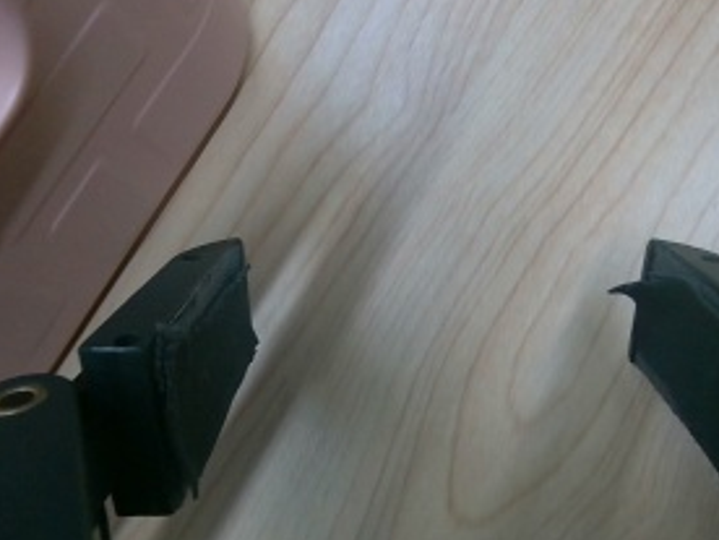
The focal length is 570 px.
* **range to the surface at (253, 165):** 0.134 m
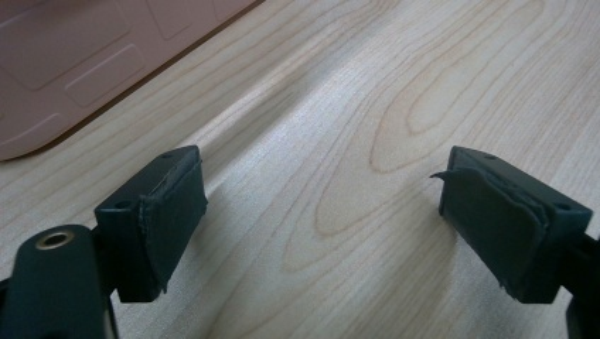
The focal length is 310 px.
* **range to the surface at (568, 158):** 0.113 m
